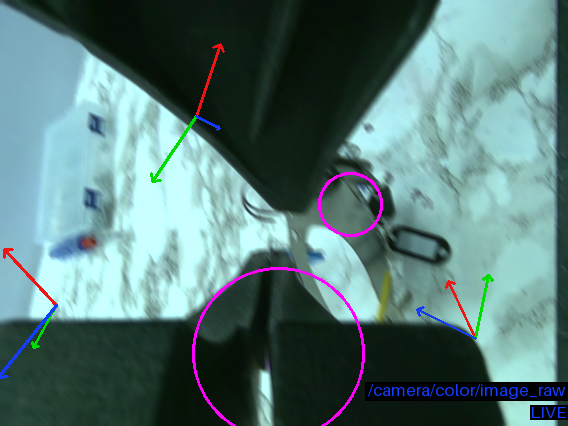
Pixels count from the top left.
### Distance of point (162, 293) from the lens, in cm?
42.3

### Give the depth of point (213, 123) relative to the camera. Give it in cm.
8.9

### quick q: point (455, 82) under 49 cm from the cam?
Yes

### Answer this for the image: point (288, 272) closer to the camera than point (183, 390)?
No

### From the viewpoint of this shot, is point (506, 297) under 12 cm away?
No

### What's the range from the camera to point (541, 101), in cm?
25.3

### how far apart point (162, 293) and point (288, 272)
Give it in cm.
35.2

